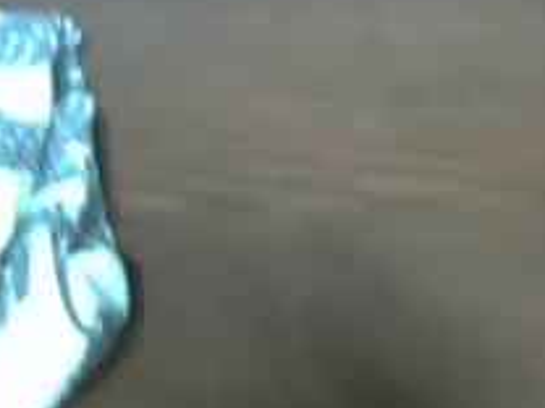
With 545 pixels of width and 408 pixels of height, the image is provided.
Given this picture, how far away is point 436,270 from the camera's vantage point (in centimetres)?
38.1

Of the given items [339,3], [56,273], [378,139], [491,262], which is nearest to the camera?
[56,273]

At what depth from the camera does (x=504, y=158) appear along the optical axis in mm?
417

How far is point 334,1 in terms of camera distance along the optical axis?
0.494 m

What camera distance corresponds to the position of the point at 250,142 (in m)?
0.435

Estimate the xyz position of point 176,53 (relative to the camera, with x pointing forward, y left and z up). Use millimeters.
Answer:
(476, 46, 78)

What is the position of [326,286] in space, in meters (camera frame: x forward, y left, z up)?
(0.382, -0.024, -0.037)

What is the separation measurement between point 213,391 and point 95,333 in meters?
0.056

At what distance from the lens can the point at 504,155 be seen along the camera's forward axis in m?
0.418

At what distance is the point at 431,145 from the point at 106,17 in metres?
0.191

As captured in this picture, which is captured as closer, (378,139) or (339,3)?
(378,139)

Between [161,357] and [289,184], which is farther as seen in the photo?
[289,184]

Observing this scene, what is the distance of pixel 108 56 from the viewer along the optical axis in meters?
0.478

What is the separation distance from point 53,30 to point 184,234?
0.122m

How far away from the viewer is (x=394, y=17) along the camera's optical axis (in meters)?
0.484

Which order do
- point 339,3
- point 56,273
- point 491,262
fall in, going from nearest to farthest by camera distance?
point 56,273 < point 491,262 < point 339,3

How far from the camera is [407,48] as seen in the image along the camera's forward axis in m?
0.467

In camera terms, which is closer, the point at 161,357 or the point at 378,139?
the point at 161,357

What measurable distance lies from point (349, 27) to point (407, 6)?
37 millimetres

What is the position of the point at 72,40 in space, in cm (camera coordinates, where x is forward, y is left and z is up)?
(47.0, 9.6, 8.1)

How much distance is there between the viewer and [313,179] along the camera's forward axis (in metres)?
0.418

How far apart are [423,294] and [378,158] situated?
0.081m

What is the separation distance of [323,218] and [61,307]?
126mm
